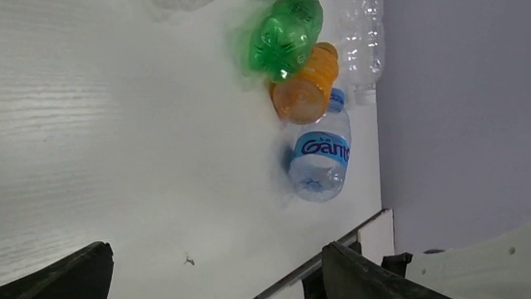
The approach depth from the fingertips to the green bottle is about 25.4 cm.
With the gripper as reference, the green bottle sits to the right.
